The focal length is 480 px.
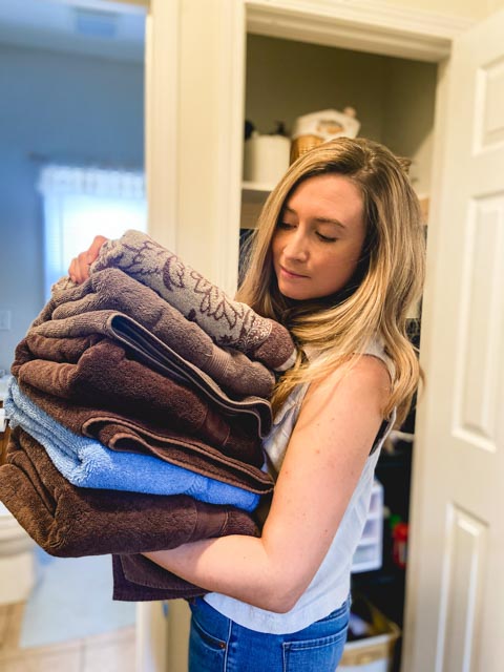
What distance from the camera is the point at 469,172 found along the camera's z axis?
1.00 m

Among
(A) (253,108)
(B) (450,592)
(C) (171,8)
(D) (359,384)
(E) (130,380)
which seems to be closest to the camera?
(E) (130,380)

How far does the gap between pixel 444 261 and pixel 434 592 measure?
804mm

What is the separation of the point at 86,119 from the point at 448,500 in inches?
45.4

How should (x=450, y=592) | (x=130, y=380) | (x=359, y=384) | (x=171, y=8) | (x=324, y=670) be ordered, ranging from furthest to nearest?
(x=450, y=592) > (x=171, y=8) > (x=324, y=670) > (x=359, y=384) > (x=130, y=380)

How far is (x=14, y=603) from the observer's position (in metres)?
0.74

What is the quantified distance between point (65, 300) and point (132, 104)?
723 millimetres

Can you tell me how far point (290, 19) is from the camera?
100 centimetres

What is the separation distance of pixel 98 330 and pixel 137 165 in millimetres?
702

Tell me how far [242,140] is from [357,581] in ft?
4.48

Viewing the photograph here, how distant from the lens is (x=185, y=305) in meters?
0.46

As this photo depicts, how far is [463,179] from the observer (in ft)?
3.33

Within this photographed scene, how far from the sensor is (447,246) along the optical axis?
1.03 m

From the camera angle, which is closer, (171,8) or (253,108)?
(171,8)

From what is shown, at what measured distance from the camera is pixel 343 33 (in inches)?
40.9

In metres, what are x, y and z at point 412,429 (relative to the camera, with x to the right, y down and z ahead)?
(0.45, 0.26, 1.35)

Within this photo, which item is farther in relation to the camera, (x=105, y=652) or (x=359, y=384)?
(x=105, y=652)

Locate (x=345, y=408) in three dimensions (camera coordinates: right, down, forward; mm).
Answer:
(97, 76, 494)

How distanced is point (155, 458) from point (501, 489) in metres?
0.83

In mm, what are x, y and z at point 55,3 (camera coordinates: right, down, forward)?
(-362, -611, 877)

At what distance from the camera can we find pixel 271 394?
52 centimetres

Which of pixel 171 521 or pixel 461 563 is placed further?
pixel 461 563

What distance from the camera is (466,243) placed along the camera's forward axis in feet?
3.31
